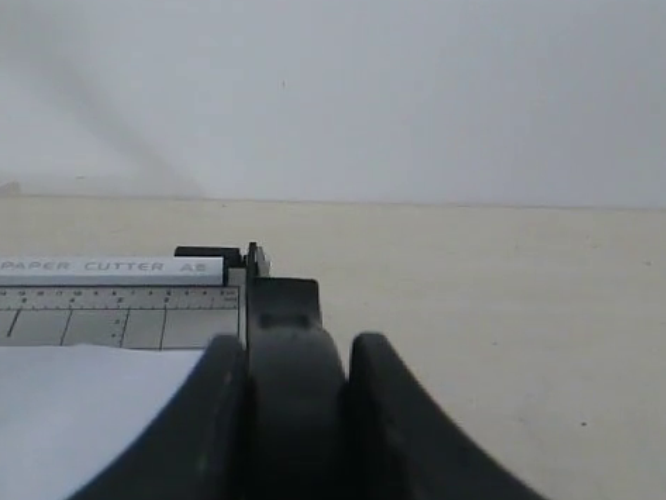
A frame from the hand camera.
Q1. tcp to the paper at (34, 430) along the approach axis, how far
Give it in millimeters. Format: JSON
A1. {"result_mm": 152}

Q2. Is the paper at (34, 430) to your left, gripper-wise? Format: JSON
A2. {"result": true}

